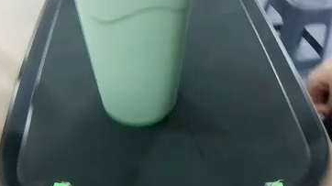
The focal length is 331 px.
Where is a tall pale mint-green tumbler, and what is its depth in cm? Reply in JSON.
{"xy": [132, 9], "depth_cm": 18.2}
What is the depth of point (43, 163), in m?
0.246
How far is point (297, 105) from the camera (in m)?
0.289
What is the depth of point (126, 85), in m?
0.235
